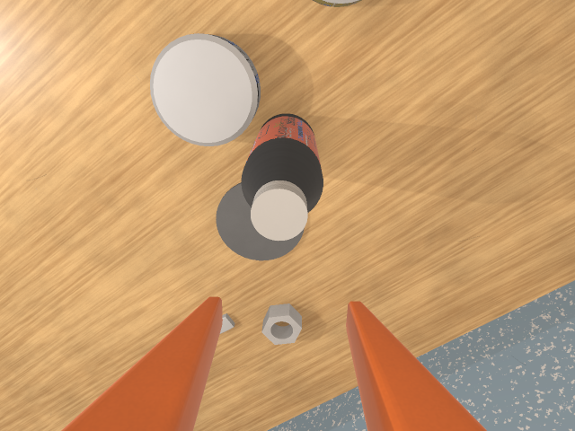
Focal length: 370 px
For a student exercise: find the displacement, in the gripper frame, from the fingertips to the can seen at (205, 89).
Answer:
left 2.6 inches / up 2.4 inches / forward 8.1 inches
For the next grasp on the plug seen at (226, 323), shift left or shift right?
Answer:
left
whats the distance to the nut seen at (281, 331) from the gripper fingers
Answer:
12.7 inches
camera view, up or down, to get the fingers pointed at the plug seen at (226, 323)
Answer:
down
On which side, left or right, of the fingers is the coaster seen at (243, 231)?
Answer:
left
